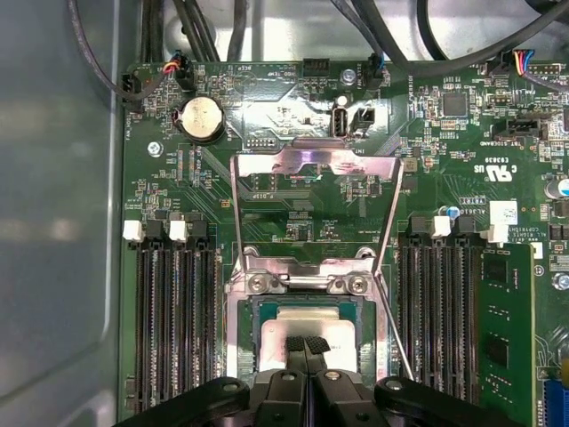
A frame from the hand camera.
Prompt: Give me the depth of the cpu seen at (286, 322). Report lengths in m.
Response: 0.160 m

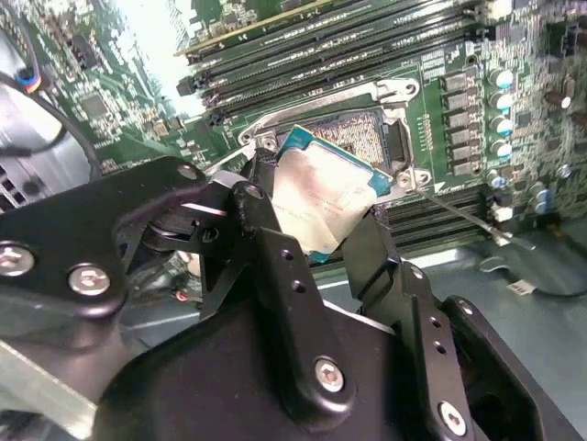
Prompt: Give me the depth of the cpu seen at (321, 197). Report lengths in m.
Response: 0.142 m

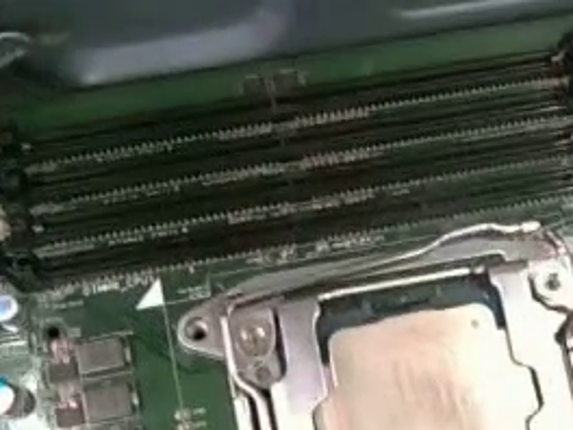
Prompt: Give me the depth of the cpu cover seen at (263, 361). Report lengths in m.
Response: 0.190 m

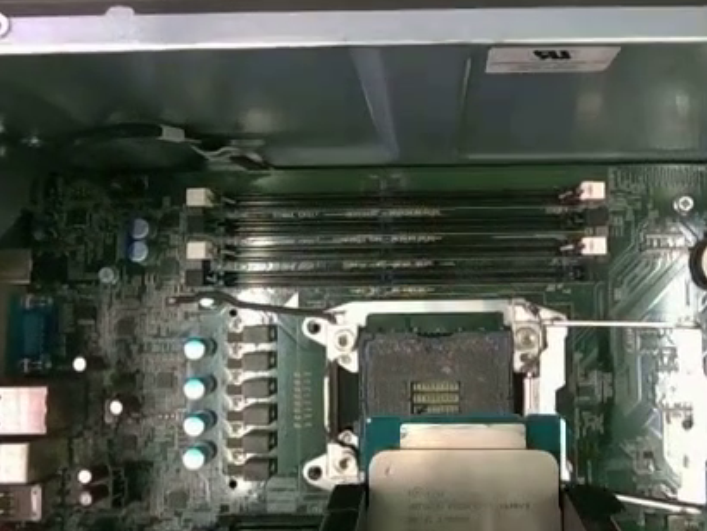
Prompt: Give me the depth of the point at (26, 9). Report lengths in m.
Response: 0.130 m

